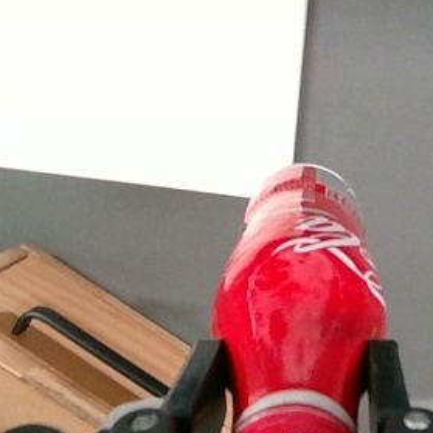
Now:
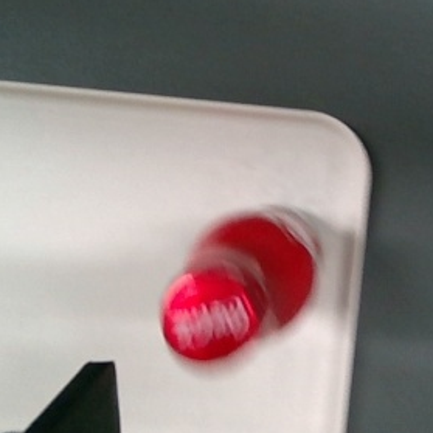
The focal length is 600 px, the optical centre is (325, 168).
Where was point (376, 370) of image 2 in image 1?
[314, 81]
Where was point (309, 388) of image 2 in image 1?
[273, 92]
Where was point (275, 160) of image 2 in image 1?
out of view
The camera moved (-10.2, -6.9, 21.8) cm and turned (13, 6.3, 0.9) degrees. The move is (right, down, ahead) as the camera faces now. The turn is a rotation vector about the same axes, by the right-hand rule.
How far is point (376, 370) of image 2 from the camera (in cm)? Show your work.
Same point in image 1: (314, 81)
Lens distortion: small
Without the rotation = (314, 81) rotated by (-13, -6.3, -0.9) degrees = (247, 219)
Disparity in y = 219 - 370 = -151 px
Pixels from centre = 219 - 168 = 51 px
Depth = (focal length * move down - pixels from centre * move ahead) / disparity = (600 * (-6.9) - 51 * 21.8) / (-151) = (-4140 - 1111.8) / (-151) = -5251.8 / (-151) = 34.8 cm
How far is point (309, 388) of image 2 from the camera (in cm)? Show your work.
Same point in image 1: (273, 92)
Lens distortion: small
Without the rotation = (273, 92) rotated by (-13, -6.3, -0.9) degrees = (205, 230)
Disparity in y = 230 - 388 = -158 px
Pixels from centre = 230 - 168 = 62 px
Depth = (focal length * move down - pixels from centre * move ahead) / disparity = (600 * (-6.9) - 62 * 21.8) / (-158) = (-4140 - 1351.6) / (-158) = -5491.6 / (-158) = 34.8 cm
